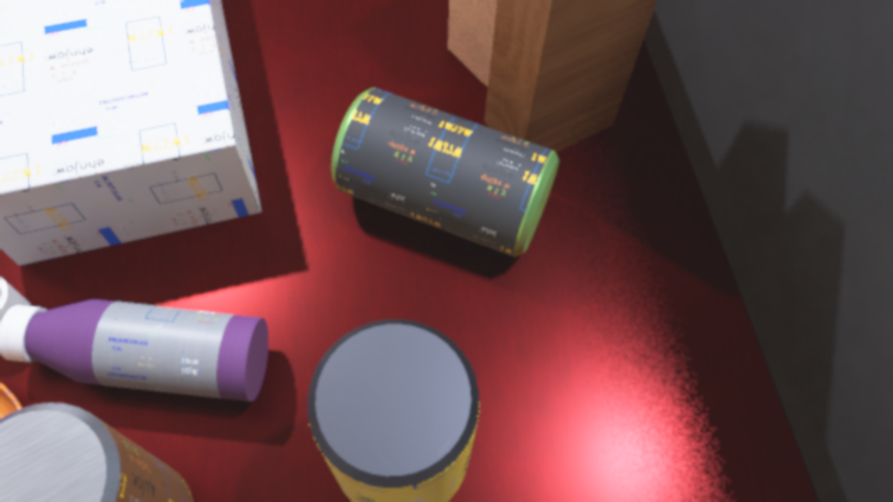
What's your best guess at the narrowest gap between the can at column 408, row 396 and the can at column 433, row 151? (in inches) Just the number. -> 3.4
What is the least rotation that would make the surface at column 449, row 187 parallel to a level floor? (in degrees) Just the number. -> 43
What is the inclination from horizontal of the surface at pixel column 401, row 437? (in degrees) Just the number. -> 0
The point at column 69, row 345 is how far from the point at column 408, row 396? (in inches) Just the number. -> 7.7
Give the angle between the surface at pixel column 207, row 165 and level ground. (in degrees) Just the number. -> 90
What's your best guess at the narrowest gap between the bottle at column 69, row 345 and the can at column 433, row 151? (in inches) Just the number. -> 3.6
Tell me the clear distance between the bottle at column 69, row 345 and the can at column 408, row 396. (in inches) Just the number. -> 1.9
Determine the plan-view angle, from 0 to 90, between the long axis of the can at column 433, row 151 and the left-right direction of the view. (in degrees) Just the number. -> 22
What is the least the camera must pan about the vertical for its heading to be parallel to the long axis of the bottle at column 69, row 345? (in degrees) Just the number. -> 86
